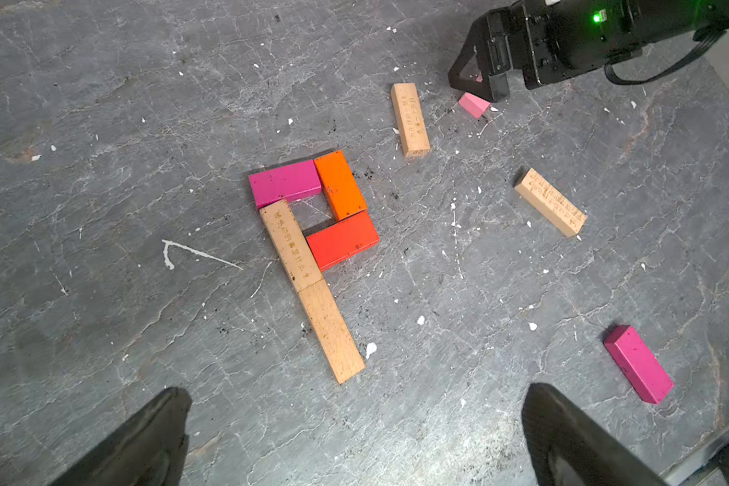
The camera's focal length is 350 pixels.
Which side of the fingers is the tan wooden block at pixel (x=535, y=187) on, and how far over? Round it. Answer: 19 cm to the right
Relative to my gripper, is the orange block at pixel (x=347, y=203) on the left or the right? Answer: left
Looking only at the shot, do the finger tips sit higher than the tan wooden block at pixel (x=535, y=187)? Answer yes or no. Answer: no
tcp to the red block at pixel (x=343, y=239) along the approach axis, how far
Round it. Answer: 21 cm
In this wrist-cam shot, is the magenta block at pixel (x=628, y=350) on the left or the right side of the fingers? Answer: right
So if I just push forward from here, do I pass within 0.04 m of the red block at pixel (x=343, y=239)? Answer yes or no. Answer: no
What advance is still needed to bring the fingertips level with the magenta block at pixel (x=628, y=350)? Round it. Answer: 18 cm
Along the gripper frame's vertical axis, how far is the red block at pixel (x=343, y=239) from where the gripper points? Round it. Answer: 7 cm down
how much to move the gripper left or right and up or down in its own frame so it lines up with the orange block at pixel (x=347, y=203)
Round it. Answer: 1 cm to the left; 5 cm down
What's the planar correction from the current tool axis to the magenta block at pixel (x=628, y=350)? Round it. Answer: 26 cm to the right; 17 cm down
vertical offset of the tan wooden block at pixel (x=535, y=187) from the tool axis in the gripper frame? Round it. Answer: 5 cm down
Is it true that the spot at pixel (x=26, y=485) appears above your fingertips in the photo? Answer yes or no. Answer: no
